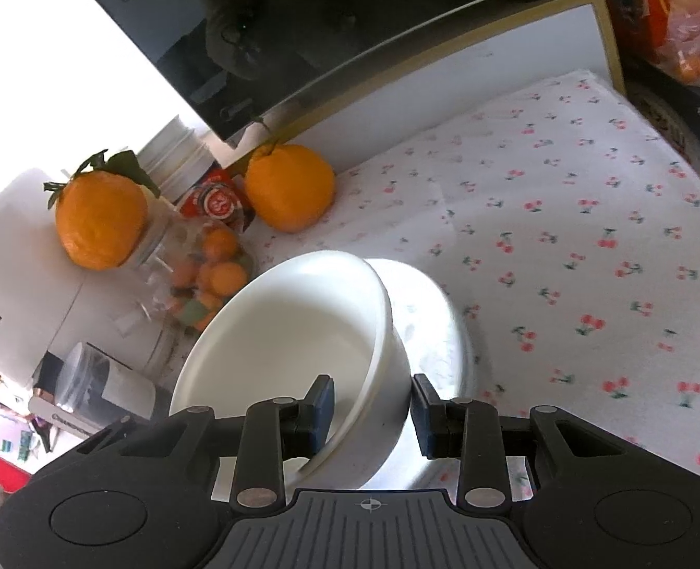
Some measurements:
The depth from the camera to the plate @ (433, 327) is 21 cm.
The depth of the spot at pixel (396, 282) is 24 cm.
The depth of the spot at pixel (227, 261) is 39 cm.
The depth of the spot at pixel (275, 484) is 6 cm.
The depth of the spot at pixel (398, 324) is 24 cm.
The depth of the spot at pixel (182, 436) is 8 cm.
